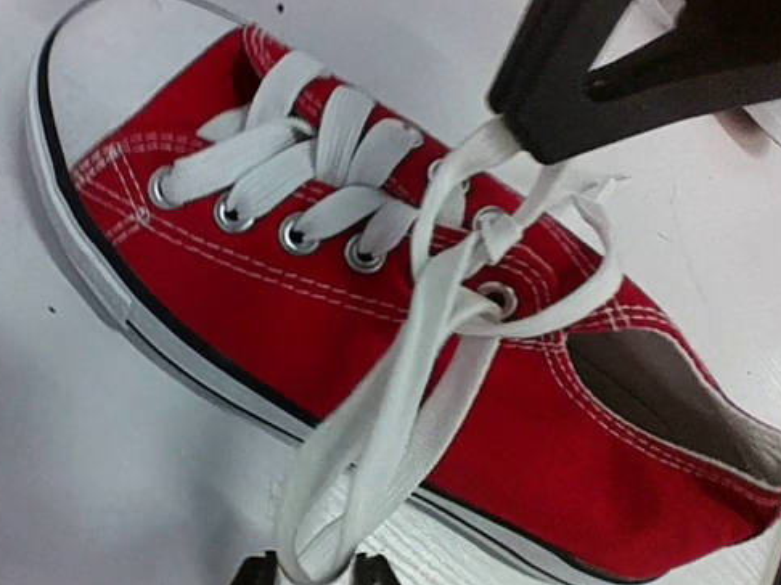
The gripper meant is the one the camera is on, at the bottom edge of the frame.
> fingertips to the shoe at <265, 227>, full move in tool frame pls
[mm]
14 mm left, 47 mm up, 59 mm forward
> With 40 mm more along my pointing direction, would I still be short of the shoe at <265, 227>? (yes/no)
yes
